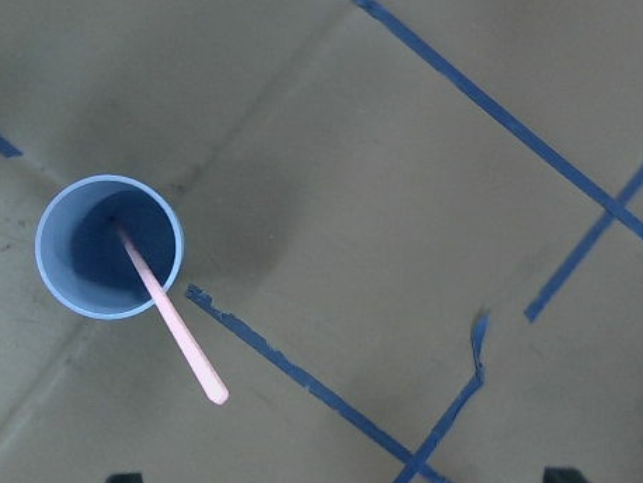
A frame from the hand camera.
| distance from camera to the spot at pixel <146, 235> | 17.8 inches |
| distance from camera to the spot at pixel <570, 382> | 19.1 inches |
| distance from camera to the spot at pixel <451, 187> | 18.7 inches |
